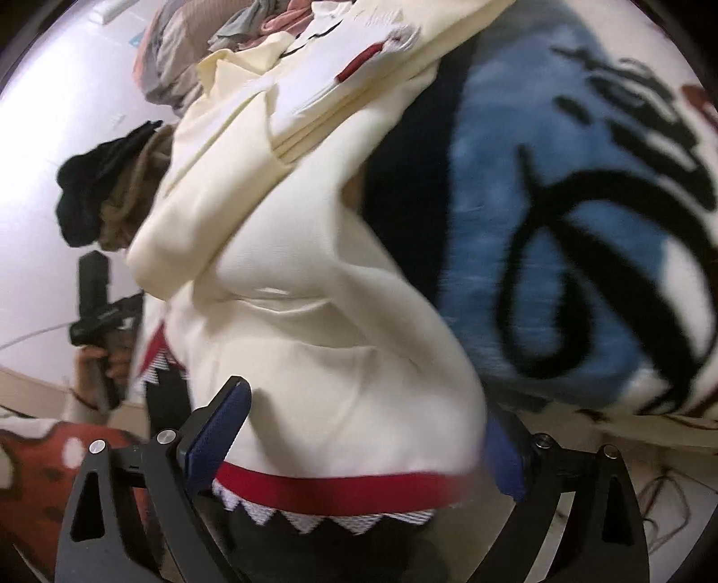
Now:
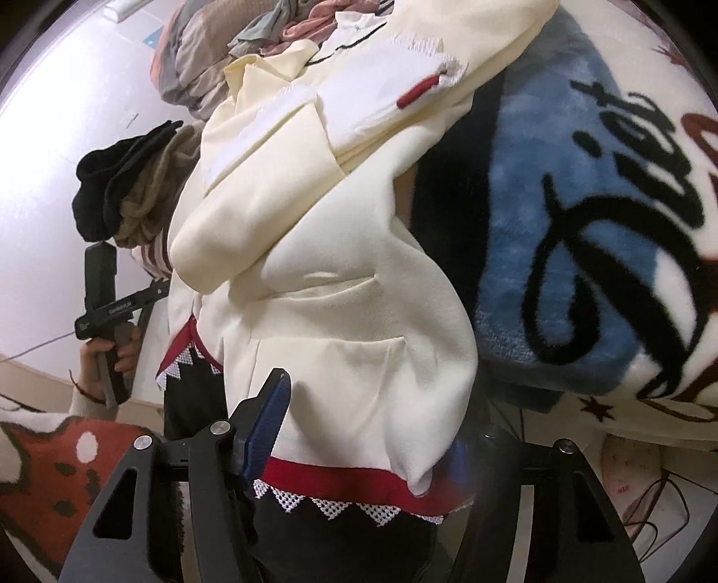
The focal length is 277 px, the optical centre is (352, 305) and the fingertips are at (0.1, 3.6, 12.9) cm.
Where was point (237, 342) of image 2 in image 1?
[201, 348]
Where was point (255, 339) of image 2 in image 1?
[217, 344]
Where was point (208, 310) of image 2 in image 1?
[174, 315]
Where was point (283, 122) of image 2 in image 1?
[235, 114]
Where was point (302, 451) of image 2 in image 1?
[268, 461]
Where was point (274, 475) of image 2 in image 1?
[242, 485]
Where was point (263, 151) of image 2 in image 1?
[216, 147]
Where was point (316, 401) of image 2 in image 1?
[279, 409]
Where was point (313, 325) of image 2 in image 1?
[272, 330]
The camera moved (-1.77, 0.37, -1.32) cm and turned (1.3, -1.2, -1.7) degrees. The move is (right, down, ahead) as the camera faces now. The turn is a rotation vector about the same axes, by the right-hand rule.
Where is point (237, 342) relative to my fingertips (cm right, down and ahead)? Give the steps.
Match in image 1: (201, 348)
Lens distortion: too large to triangulate
Depth by eye ≈ 16.2 cm
Right of the camera ≈ -7.2 cm
Down from the camera ≈ 2.3 cm
From the fingertips = (right, down, depth) - fingertips = (-7.2, 2.3, 16.2) - (0.1, 3.6, 12.9) = (-7.3, -1.3, 3.3) cm
Would closing now pinch that exact spot? no
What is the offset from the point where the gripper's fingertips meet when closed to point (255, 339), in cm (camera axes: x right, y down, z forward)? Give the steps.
Match in image 1: (217, 344)
Lens distortion: too large to triangulate
Depth by eye ≈ 15.4 cm
Right of the camera ≈ -5.7 cm
Down from the camera ≈ 2.0 cm
From the fingertips = (right, down, depth) - fingertips = (-5.7, 2.0, 15.4) - (0.1, 3.6, 12.9) = (-5.8, -1.6, 2.5) cm
Would closing now pinch that exact spot? no
